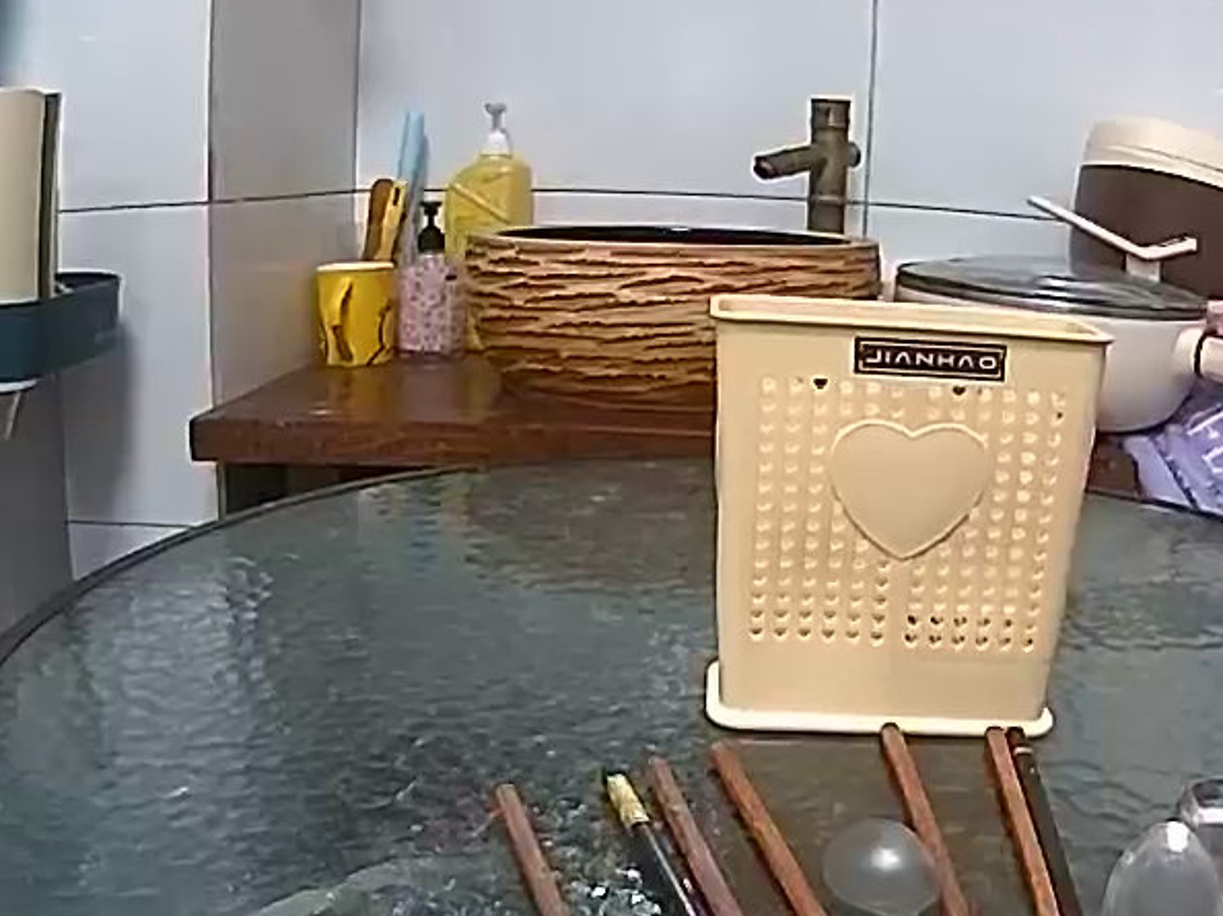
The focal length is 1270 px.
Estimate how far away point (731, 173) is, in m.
1.373
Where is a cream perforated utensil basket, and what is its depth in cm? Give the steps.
Pixel: (898, 455)
Edge pixels: (718, 510), (1076, 526)
Apparent size = sqrt((1076 - 718)^2 + (526 - 510)^2) = 358 px
True size: about 13.1 cm
Depth = focal length * true size / apparent size = 1270 * 13.1 / 358 = 46.5 cm
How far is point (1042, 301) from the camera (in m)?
0.960
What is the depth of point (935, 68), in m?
1.321
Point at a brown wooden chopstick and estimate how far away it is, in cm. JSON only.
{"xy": [740, 789], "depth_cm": 41.4}
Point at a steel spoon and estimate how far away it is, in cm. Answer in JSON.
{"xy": [876, 863], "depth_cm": 36.0}
